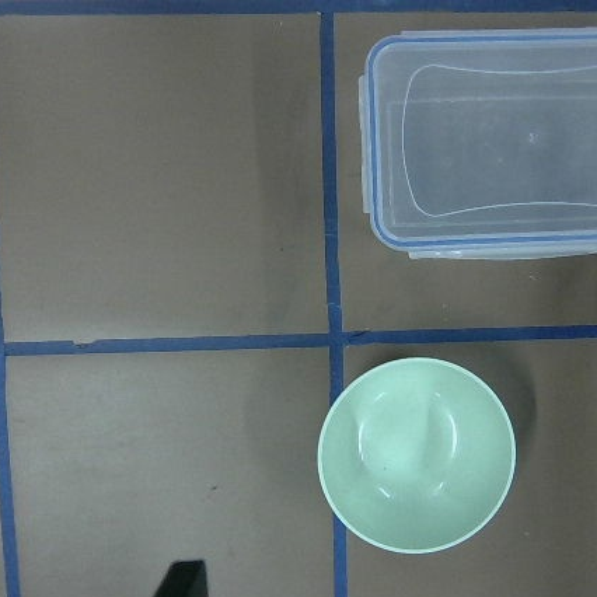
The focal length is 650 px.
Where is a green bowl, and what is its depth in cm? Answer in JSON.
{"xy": [416, 440], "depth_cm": 48.4}
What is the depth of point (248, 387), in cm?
48.2
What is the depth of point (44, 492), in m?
0.479
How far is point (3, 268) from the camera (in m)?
0.463
